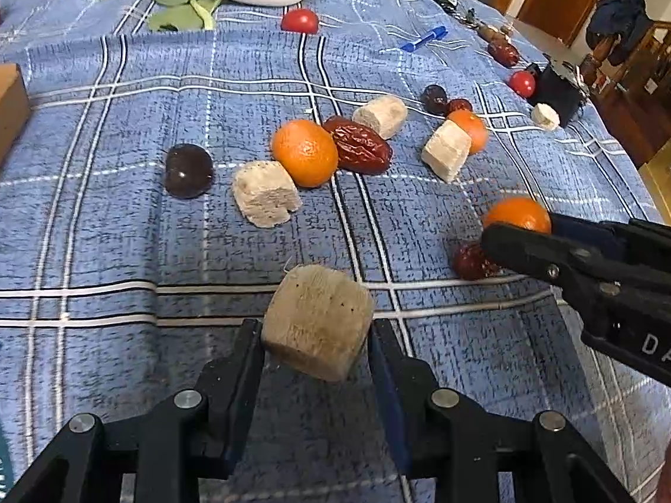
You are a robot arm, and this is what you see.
> Suppose the picture is spun 180°: on which side of the dark round fruit at pixel (188, 170) does the pale beige chunk land, right or left?
left
> Seen from the camera, which direction should I sweep my arm to get from the dark round fruit at pixel (188, 170) over to the dark red date at pixel (473, 260): right or left?
right
> Would the dark red date at pixel (473, 260) need a longer hook than the pale beige chunk to pull it in to the camera?
yes
> With a gradient filter shading the lower part of the frame, which of the dark round fruit at pixel (188, 170) or the pale beige chunk receives heavier shading?
the pale beige chunk
> With pixel x growing to the right, is the x of the dark red date at pixel (473, 260) minus the x of the wrinkled red date at pixel (357, 145) positive or negative?
positive
> Does the pale beige chunk fall short of being as close to the camera as the wrinkled red date at pixel (357, 145)?
no
